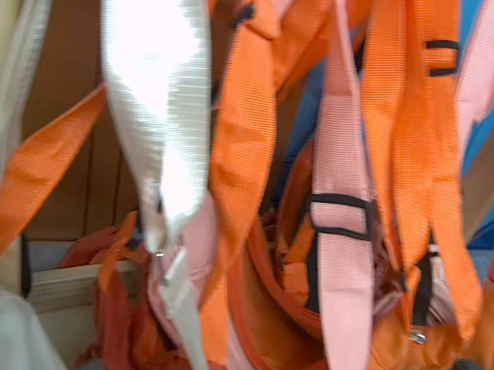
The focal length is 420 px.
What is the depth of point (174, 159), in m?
0.221
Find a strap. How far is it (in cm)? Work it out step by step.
Position in the image: (158, 83)
Edge pixels: (101, 39), (209, 36)
Size in pixels = √((209 - 101)² + (39 - 36)²) = 108 px
True size ≈ 5.1 cm
Depth = focal length · true size / size in pixels = 420 · 5.1 / 108 = 19.8 cm
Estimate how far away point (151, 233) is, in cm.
22.0
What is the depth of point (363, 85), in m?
0.291
